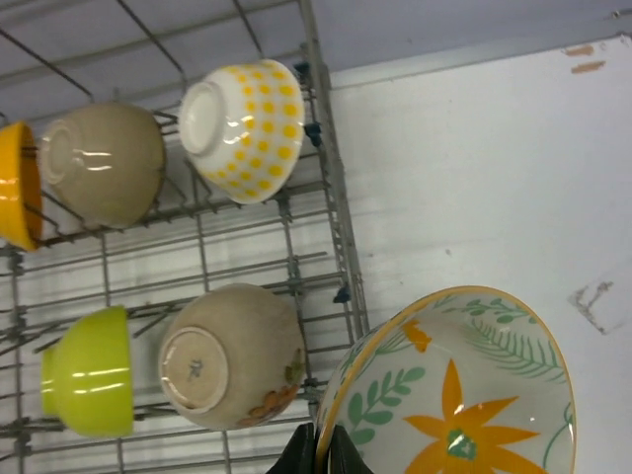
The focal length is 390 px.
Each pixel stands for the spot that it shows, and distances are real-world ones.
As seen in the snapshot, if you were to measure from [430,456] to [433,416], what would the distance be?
0.014 metres

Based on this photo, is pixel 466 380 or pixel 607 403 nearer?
pixel 466 380

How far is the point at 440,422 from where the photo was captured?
0.144 m

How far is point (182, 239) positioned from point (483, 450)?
221 mm

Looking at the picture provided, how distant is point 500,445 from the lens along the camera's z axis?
0.457 feet

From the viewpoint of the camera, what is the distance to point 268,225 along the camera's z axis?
0.863ft

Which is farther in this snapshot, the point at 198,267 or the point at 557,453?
the point at 198,267

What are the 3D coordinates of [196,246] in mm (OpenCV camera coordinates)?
(-89, 2, 271)

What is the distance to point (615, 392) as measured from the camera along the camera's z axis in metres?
0.235

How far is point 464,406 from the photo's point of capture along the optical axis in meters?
0.147

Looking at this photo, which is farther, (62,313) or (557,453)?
(62,313)

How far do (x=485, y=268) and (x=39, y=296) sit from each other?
324mm

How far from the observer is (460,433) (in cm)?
14.3

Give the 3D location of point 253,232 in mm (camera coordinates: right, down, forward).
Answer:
(-48, -7, 265)

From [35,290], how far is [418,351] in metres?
0.297

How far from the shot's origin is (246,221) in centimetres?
26.6

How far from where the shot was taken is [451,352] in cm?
14.9

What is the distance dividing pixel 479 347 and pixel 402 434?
43 millimetres

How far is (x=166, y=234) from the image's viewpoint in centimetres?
27.6

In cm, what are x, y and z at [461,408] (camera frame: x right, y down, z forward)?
(5.2, 6.3, 14.6)

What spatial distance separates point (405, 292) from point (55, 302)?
26.0 centimetres
